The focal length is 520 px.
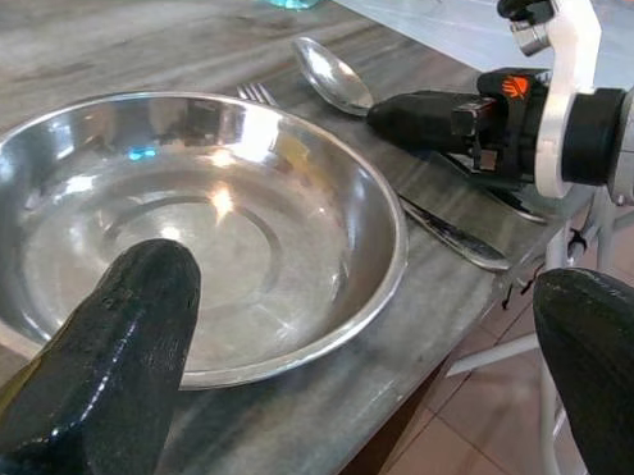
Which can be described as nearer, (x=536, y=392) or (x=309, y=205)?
(x=309, y=205)

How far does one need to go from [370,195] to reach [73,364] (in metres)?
0.184

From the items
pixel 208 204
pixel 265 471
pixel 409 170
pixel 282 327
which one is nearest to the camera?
pixel 265 471

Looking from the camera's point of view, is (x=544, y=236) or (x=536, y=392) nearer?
(x=544, y=236)

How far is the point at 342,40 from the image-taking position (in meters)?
0.428

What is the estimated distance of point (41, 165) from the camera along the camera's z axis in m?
0.202

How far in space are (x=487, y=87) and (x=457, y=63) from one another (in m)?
0.191

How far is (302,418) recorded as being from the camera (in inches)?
6.63

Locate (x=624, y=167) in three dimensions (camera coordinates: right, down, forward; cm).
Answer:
(13.6, -3.1, 22.5)

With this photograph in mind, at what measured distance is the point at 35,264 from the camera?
0.186 meters

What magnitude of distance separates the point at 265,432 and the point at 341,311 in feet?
0.179

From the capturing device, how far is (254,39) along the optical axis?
39.2cm

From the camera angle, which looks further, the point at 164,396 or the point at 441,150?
the point at 441,150

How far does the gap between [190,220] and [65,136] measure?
59 mm

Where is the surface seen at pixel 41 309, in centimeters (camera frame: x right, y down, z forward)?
(-9.3, 2.4, 17.6)

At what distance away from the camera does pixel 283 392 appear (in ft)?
0.570

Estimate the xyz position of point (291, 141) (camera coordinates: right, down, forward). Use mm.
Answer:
(-12, -46, 251)

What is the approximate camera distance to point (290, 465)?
156mm

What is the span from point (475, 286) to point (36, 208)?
18.1cm

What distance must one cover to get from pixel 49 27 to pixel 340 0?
272 mm

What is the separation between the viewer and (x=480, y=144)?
0.877 ft

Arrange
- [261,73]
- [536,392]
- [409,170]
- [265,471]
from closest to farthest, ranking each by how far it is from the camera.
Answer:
[265,471] → [409,170] → [261,73] → [536,392]

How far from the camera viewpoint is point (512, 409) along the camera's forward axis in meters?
1.044
